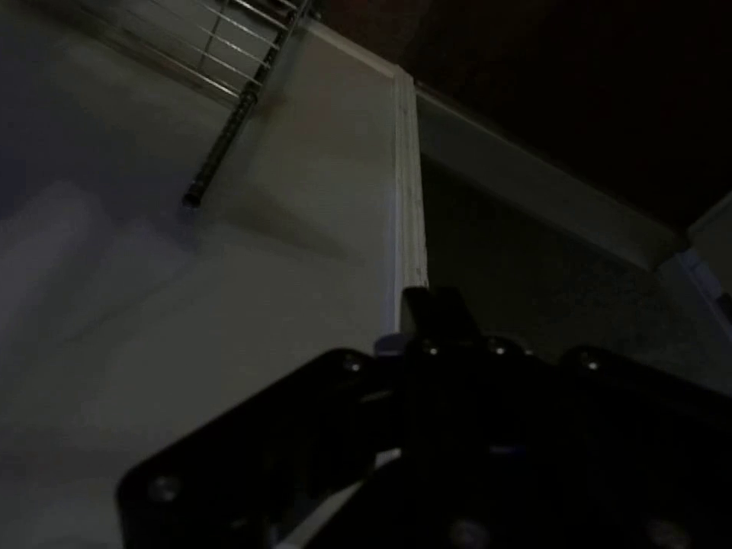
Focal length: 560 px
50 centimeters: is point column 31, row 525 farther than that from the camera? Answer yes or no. no
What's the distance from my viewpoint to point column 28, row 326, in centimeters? 44.1 centimeters
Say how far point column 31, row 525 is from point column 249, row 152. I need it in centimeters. 54.1 centimeters
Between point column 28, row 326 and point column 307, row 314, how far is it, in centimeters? 27.3 centimeters
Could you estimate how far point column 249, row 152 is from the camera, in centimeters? 77.3 centimeters
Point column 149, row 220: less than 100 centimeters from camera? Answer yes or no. yes
